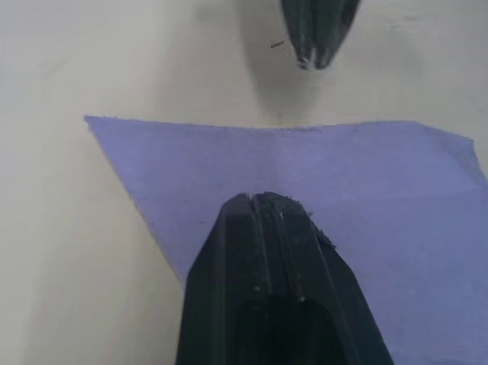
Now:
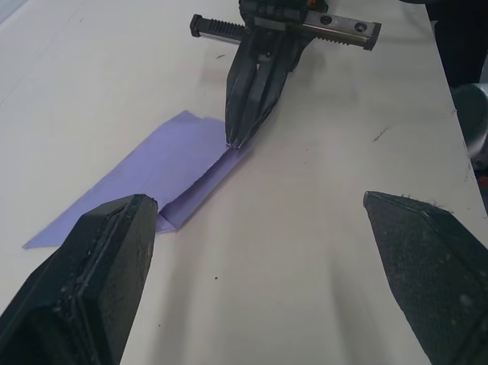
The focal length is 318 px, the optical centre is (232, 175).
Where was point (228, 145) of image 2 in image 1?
moved
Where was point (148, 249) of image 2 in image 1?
on the gripper
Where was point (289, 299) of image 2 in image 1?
out of view
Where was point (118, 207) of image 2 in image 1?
on the gripper
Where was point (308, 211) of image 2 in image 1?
out of view
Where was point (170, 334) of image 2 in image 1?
out of view
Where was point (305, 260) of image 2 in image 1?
out of view
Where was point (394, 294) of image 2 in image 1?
on the gripper
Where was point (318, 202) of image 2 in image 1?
out of view
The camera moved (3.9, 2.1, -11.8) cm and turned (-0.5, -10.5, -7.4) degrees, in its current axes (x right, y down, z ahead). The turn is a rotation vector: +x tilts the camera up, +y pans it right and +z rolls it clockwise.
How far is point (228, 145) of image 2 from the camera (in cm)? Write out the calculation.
In image 1: it moved, so can't triangulate
Estimated depth ≈ 19.7 cm
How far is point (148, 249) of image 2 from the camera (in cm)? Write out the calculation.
In image 1: it moves with the camera, so can't triangulate
Estimated depth ≈ 9.3 cm
